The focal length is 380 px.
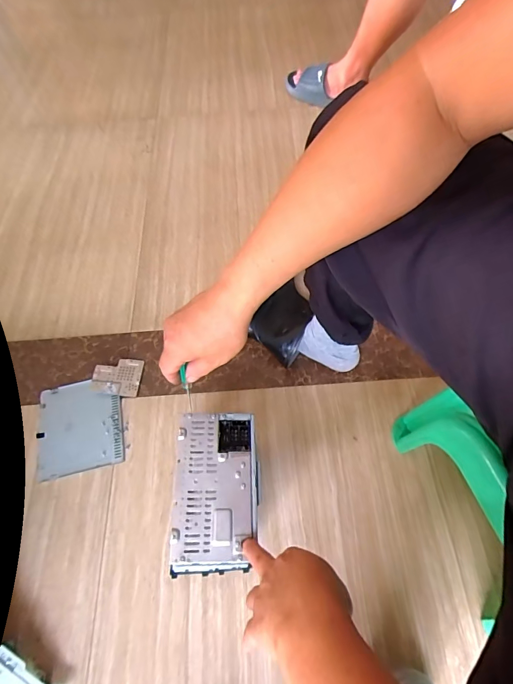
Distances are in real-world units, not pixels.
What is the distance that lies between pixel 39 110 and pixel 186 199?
0.70 meters

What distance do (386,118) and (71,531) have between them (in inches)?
28.35

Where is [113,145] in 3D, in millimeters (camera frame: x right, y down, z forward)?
(-453, -621, 1194)

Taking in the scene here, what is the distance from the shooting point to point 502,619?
1.036 feet

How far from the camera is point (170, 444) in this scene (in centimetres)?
69.2

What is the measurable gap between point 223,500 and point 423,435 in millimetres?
319

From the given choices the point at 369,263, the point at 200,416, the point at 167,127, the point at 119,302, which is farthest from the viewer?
the point at 167,127

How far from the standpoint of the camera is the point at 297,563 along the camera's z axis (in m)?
0.33

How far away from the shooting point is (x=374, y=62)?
3.495 feet

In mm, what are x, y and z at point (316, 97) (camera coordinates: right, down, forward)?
(192, -778, 1202)

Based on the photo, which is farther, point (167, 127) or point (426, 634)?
point (167, 127)

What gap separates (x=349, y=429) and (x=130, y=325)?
0.51 m

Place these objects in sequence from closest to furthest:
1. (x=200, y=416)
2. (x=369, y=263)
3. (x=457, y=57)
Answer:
(x=457, y=57)
(x=369, y=263)
(x=200, y=416)

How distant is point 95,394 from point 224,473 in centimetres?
38.1

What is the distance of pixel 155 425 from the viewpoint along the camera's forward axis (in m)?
0.71

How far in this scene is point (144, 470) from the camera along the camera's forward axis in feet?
2.21

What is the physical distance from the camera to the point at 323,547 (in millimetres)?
604

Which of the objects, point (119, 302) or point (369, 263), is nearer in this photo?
point (369, 263)

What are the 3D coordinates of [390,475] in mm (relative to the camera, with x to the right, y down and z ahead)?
(234, 233, 659)

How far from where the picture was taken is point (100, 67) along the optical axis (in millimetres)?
1177

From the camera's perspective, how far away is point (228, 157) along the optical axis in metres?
1.14

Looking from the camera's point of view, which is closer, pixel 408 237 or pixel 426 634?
pixel 408 237

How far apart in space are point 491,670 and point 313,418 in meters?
0.44
